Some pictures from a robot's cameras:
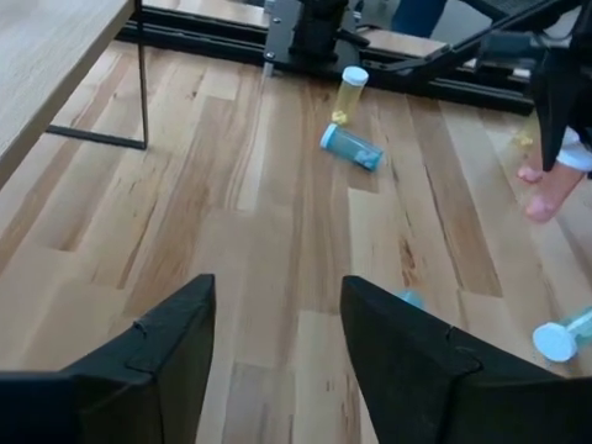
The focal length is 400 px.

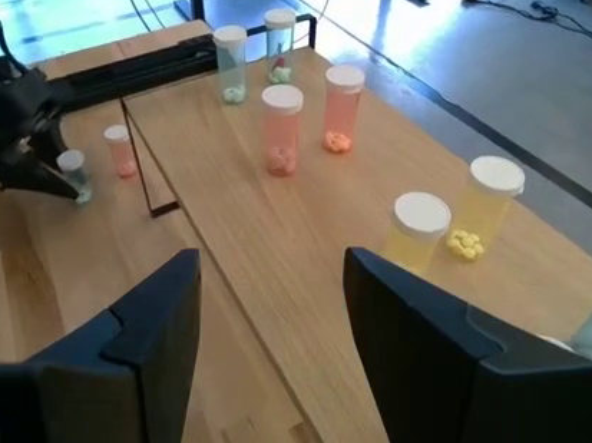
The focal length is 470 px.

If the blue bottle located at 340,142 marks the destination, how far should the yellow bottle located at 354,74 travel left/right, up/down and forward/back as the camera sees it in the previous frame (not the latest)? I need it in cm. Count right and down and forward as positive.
[-1.5, 7.3, -0.3]
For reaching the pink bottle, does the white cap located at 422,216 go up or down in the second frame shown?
up
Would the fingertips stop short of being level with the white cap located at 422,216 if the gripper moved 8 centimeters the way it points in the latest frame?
yes
